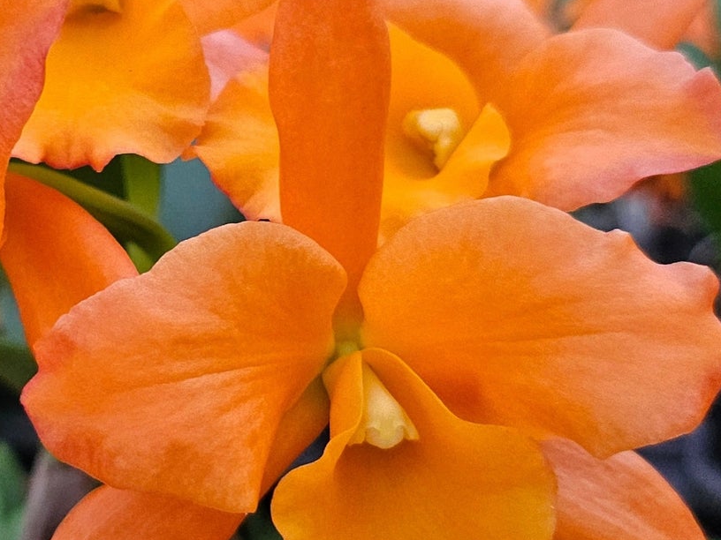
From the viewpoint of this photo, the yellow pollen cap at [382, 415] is 6 inches away.
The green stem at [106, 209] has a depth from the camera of 7 inches.
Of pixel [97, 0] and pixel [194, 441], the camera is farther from pixel [97, 0].
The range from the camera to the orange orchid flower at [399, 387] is 7 inches.
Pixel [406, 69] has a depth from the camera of 7 inches.
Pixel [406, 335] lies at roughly 7 inches from the camera.
